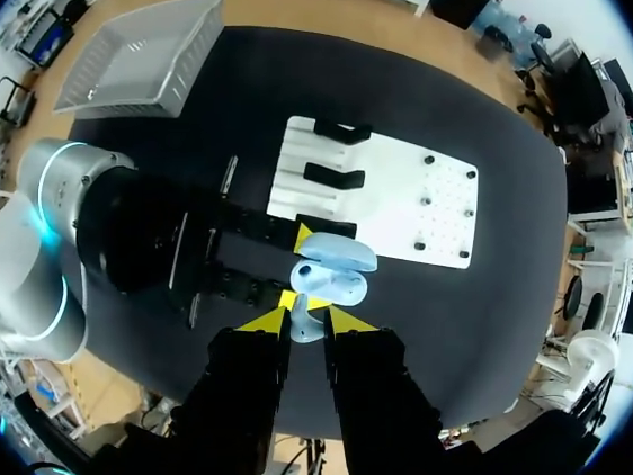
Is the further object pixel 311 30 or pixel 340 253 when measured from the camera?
pixel 311 30

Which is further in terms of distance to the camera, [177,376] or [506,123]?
[506,123]

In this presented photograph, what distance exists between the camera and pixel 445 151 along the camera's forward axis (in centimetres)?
30.4

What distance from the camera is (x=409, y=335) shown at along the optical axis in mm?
304

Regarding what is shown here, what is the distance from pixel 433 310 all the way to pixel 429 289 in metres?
0.033

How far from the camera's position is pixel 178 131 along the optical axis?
27.9 cm

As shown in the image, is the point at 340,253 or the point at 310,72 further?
the point at 310,72

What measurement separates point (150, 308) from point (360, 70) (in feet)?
1.577

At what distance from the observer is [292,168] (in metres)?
0.285

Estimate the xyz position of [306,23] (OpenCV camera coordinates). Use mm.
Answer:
(-60, -1307, 1016)

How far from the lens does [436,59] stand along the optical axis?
1.070 m

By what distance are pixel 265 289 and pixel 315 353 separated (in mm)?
190

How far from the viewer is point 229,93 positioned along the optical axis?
28.3cm

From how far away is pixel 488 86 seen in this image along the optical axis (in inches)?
42.98

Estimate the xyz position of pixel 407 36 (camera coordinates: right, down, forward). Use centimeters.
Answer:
(59.8, -130.3, 105.6)

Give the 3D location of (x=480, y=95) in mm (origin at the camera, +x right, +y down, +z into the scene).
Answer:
(313, -265, 311)

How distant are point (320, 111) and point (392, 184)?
138 mm

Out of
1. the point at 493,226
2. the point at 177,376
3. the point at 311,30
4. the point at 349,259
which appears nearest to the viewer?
the point at 349,259

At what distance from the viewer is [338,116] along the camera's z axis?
294 mm

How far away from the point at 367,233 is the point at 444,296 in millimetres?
155

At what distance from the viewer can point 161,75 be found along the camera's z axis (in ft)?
0.915

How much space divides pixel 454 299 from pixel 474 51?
1.967m

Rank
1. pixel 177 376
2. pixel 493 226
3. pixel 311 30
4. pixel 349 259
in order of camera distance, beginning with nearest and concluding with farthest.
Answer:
pixel 349 259 < pixel 177 376 < pixel 493 226 < pixel 311 30
